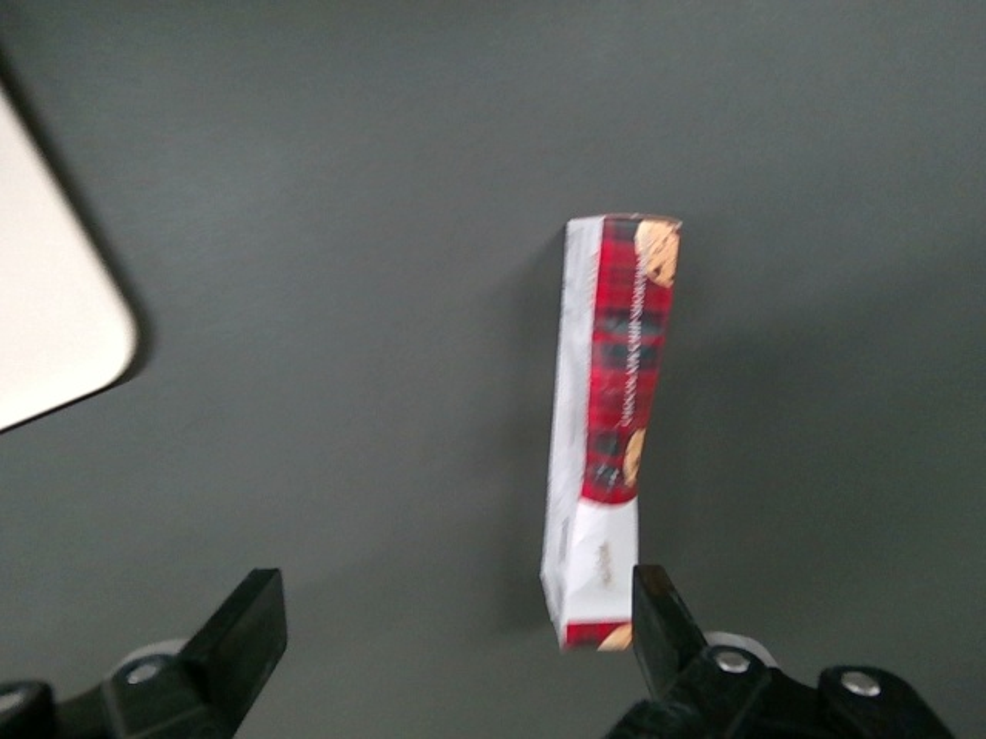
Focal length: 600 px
[request] For the fingers to point straight at the cookie box at column 613, row 425, how much horizontal and vertical travel is needed (cm)?
[reply] right 7.1 cm; up 0.6 cm
[request] Is the cookie box at column 613, row 425 still farther away than 10 cm along the line the tool tip is pointing?
[reply] yes
